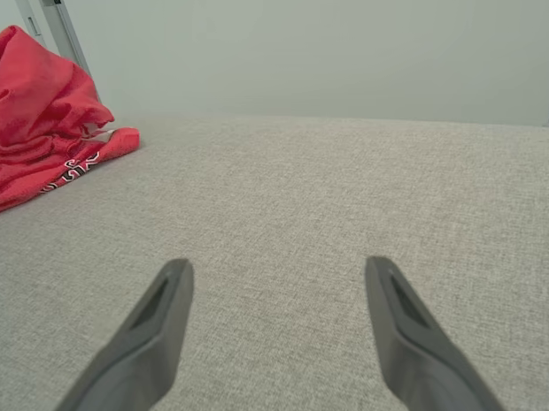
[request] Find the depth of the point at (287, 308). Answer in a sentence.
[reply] The camera sees the point at (287, 308) at a depth of 0.204 m.
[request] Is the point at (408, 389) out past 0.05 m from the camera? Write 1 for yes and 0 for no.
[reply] 1
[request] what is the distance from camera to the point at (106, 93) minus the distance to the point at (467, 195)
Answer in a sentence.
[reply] The front-to-back separation from the point at (467, 195) back to the point at (106, 93) is 0.808 m.
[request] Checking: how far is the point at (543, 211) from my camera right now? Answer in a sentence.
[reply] The photo places the point at (543, 211) at a depth of 0.238 m.
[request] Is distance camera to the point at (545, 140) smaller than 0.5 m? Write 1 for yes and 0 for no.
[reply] 1
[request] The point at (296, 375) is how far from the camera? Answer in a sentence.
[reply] The z-distance from the camera to the point at (296, 375) is 0.173 m.
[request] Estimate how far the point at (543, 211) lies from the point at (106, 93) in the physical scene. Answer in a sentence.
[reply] The straight-line distance between the point at (106, 93) and the point at (543, 211) is 1.037 m.
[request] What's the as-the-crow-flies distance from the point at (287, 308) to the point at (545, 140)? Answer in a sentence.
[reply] Going straight from the point at (287, 308) to the point at (545, 140) covers 0.250 m.
